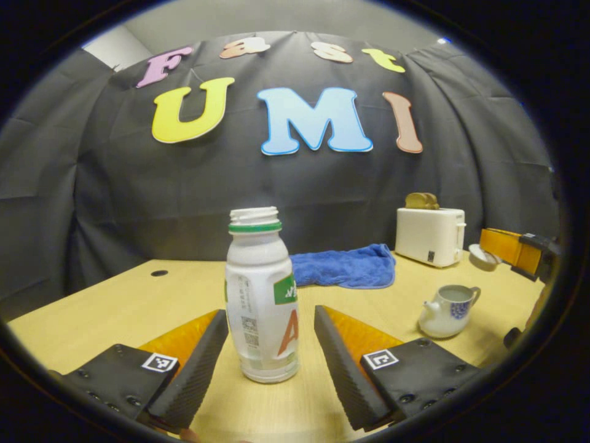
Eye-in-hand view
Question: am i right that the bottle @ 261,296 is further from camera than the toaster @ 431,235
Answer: No.

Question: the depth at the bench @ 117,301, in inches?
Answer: Close to 10.4 in.

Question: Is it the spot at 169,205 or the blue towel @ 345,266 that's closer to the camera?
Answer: The nearer one is the blue towel @ 345,266.

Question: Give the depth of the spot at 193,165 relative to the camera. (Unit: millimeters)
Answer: It's roughly 556 mm from the lens.

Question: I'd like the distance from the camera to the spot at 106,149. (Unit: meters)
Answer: Somewhere near 0.491 m.

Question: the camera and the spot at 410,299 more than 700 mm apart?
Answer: No.

